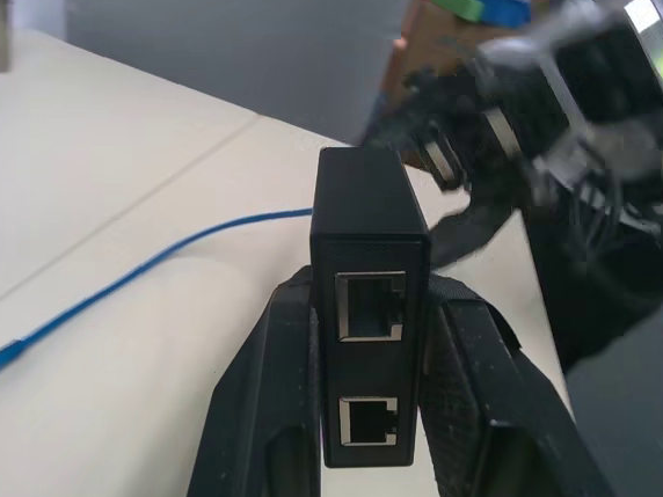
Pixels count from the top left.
Tell me how far into the scene the surface at (x=252, y=292) sits, measured from the camera.
=> Somewhere near 346 millimetres.
Tell me whether the surface at (x=446, y=472) is closer to the camera than the surface at (x=245, y=297). (yes/no)
=> yes
Depth-wise, the surface at (x=619, y=33) or the surface at (x=384, y=389): which comes first?
=> The surface at (x=384, y=389) is closer.
At what distance from the camera does the surface at (x=218, y=148) appear?
=> Its depth is about 524 millimetres.
